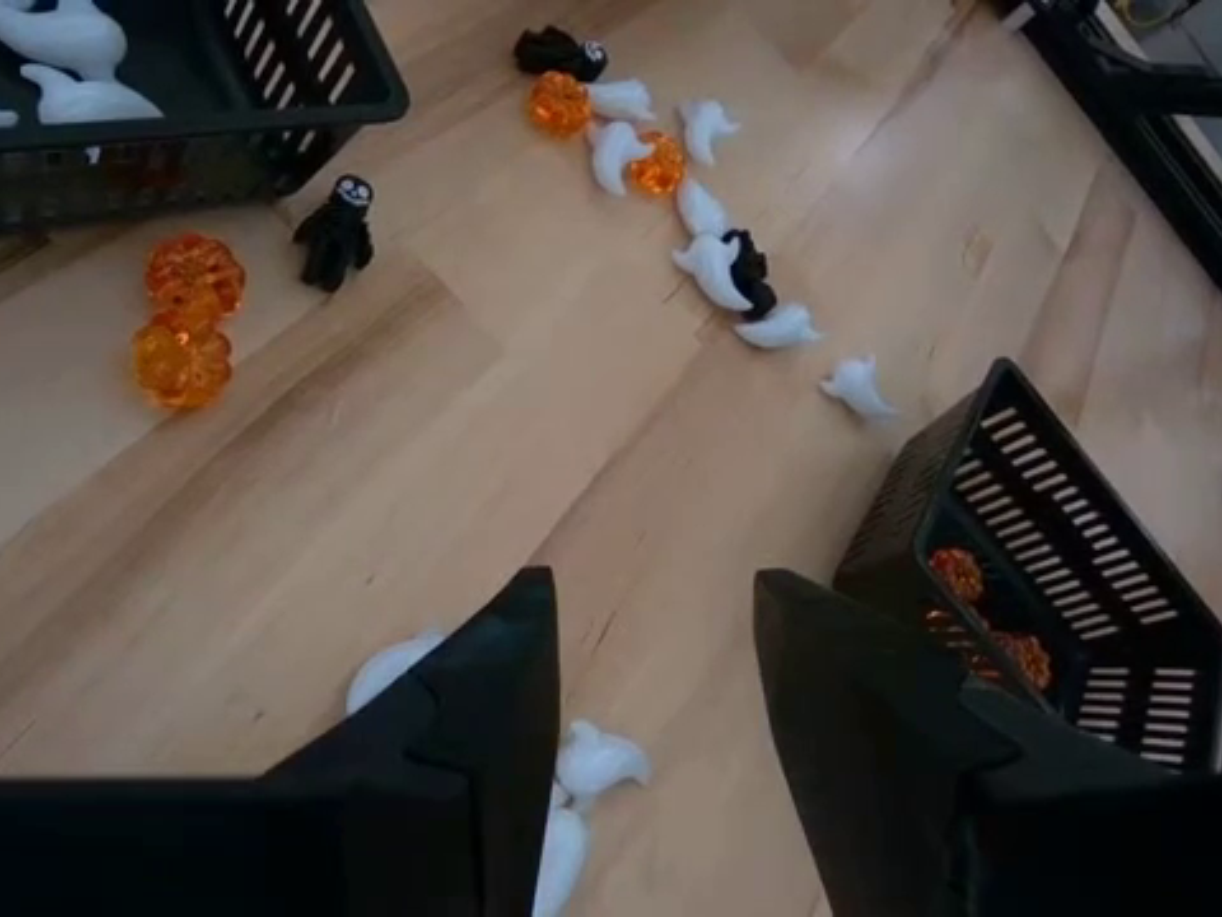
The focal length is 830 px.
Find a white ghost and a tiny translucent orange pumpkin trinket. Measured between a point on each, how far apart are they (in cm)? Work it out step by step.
White ghost: pixel (854, 385), depth ≈ 32.9 cm
Tiny translucent orange pumpkin trinket: pixel (558, 100), depth ≈ 29.6 cm
Offset in the image plane ≈ 15.3 cm
Depth offset = 32.9 − 29.6 = 3.3 cm
Distance = √(offset in the image plane² + depth offset²) = √(15.3² + 3.3²) = 15.7 cm
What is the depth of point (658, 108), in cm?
33.4
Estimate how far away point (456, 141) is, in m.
0.27
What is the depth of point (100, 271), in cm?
20.2
